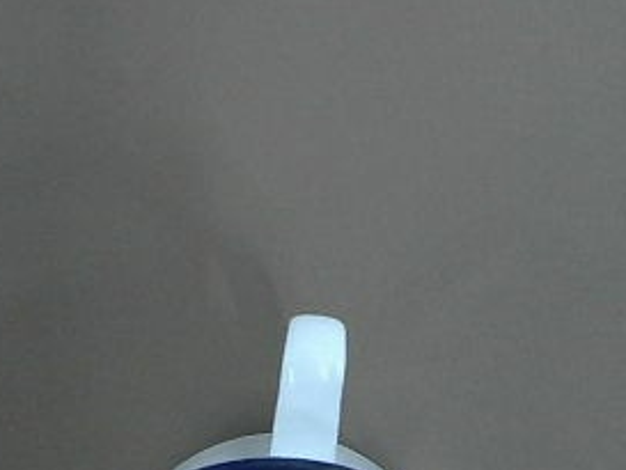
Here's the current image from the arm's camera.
Euclidean distance the spot at (x=592, y=19) to the spot at (x=5, y=127) (mm):
185
Euclidean distance the spot at (x=597, y=319) to the spot at (x=294, y=58) (mm):
122
Euclidean distance the spot at (x=544, y=379) to the spot at (x=56, y=333) (mm):
146
range to the spot at (x=294, y=58) (mm):
327
the spot at (x=5, y=127) distance from viewpoint (mm):
324
